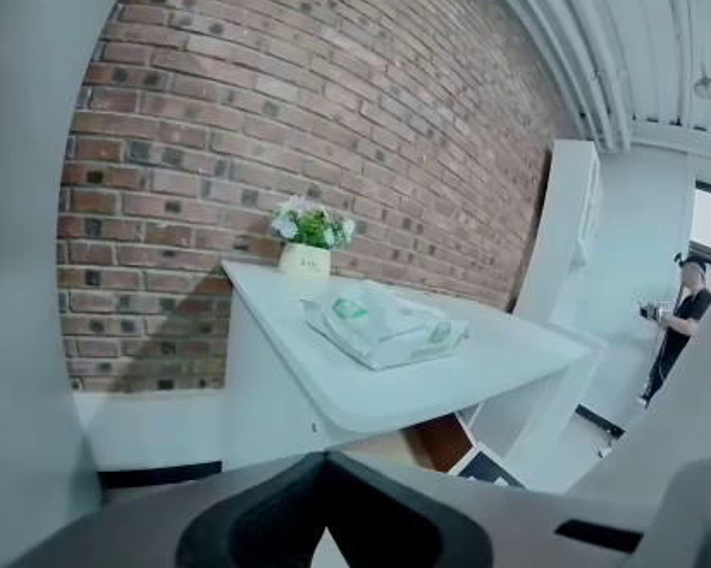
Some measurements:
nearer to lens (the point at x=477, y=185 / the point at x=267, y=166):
the point at x=267, y=166
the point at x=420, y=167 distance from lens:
907 millimetres
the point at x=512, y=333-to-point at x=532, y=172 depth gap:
795 millimetres
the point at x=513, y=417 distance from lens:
724 millimetres
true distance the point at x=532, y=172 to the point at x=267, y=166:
1556 millimetres
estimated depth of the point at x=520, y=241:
1524 millimetres
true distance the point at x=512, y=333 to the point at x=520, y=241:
1143 millimetres
